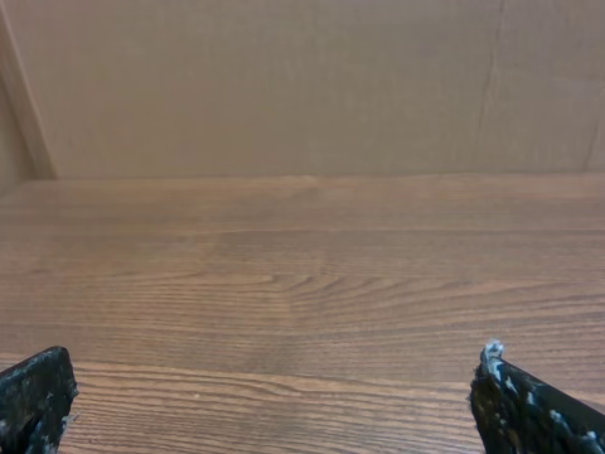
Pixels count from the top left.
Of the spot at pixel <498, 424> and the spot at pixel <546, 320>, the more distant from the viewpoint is the spot at pixel <546, 320>.
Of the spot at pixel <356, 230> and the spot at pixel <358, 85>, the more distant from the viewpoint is the spot at pixel <358, 85>.
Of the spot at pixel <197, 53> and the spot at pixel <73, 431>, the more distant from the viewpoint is the spot at pixel <197, 53>.
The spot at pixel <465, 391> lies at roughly 28.8 centimetres from the camera.
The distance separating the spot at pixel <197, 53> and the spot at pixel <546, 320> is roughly 52.1 centimetres.
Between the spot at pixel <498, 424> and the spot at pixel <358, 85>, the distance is 53.5 centimetres.
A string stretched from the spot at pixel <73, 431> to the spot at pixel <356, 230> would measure 33.5 centimetres.
